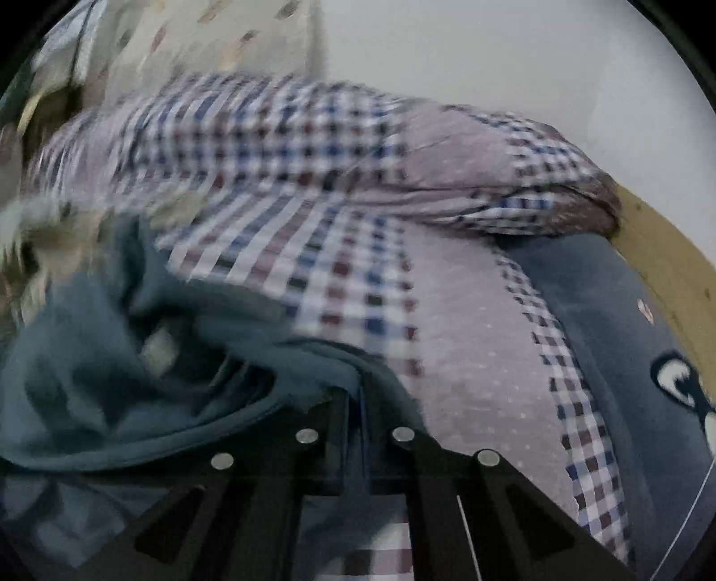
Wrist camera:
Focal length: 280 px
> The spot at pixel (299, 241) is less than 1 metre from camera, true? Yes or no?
yes
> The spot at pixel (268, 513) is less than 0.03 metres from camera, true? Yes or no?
no
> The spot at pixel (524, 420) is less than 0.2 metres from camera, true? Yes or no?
no
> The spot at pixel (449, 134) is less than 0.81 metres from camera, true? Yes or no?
yes
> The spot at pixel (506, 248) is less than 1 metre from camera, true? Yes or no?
yes
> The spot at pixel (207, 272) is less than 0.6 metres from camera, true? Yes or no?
yes
